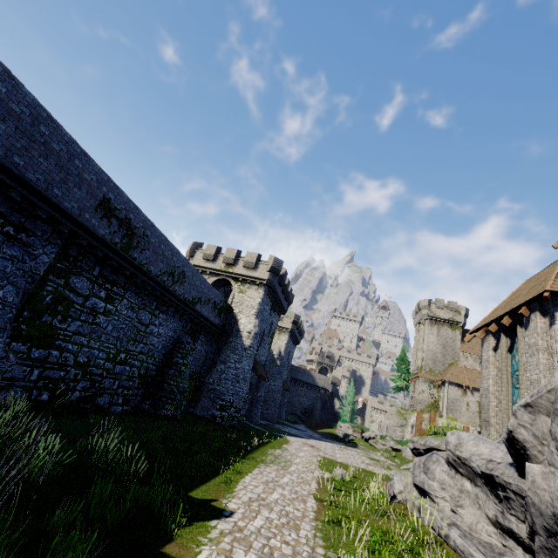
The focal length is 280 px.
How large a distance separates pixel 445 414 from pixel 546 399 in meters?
43.8

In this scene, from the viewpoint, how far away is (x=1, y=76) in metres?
8.62

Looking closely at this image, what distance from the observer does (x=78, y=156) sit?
37.0 ft

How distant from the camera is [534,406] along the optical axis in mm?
7355

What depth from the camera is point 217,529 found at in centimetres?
714

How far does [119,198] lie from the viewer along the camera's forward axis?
44.3ft

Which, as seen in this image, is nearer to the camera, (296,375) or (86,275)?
(86,275)

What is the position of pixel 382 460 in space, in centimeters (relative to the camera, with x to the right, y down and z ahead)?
(1150, 2023, 3105)

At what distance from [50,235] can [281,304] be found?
2705cm

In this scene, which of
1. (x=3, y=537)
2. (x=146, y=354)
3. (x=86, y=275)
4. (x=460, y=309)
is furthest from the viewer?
(x=460, y=309)

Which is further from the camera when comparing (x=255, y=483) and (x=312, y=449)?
(x=312, y=449)

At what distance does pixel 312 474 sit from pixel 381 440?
28949 mm

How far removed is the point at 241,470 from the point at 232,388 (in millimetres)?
13136

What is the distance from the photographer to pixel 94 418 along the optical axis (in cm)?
1349

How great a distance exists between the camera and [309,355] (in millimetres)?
70938

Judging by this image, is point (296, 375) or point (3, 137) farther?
point (296, 375)

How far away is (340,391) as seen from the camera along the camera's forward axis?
78375 millimetres

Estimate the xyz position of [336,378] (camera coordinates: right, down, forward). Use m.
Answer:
(12.78, 22.34, 62.44)

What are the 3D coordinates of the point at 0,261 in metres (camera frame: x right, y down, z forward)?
(-9.45, -0.58, 9.47)

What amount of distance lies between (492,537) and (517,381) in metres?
6.94

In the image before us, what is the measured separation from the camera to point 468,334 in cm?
1712

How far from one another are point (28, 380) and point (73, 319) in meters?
2.84

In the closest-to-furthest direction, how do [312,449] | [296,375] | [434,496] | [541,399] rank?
1. [541,399]
2. [434,496]
3. [312,449]
4. [296,375]
